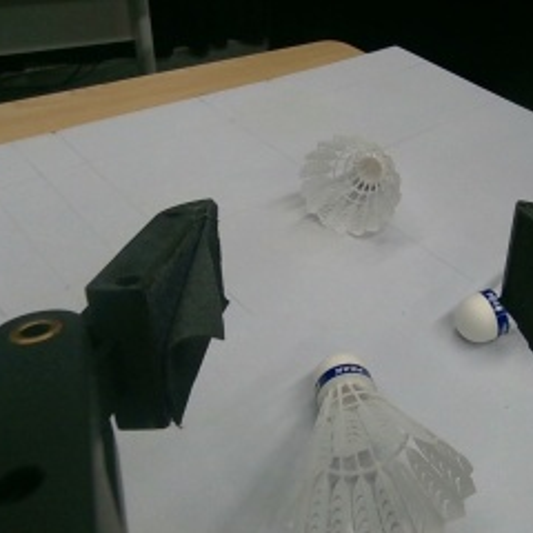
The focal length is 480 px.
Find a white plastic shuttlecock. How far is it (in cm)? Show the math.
Location: (352, 194)
Edges: (349, 136), (349, 232)
Size in the image = 232 - 136 = 96 px
Physical size ≈ 6.0 cm
Distance = focal length * physical size / size in the image = 480 * 6.0 / 96 = 30.0 cm
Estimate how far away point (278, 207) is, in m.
0.32
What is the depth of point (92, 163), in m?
0.33
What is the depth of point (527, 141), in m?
0.46
